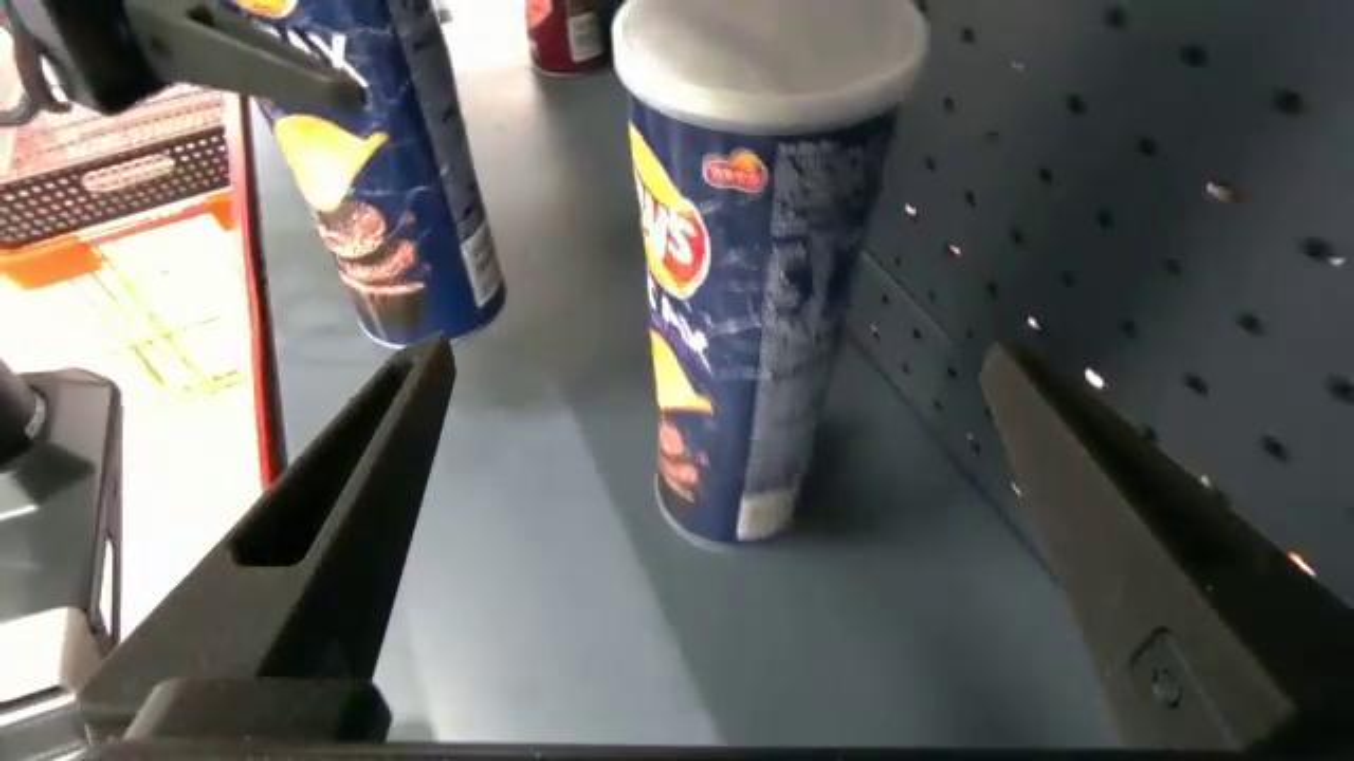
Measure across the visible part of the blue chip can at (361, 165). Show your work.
Physical size: about 6.5 cm
Edges: (296, 182), (466, 138)
Apparent size = sqrt((466 - 296)^2 + (182 - 138)^2) = 176 px
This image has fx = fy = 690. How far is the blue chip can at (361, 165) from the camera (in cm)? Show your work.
Distance from the camera = focal length * physical size / apparent size = 690 * 6.5 / 176 = 25.5 cm
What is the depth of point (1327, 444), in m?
0.176
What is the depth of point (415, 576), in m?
0.306
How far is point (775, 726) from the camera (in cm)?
27.0
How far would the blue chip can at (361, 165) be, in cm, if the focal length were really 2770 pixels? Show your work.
Distance from the camera = focal length * physical size / apparent size = 2770 * 6.5 / 176 = 102.3 cm
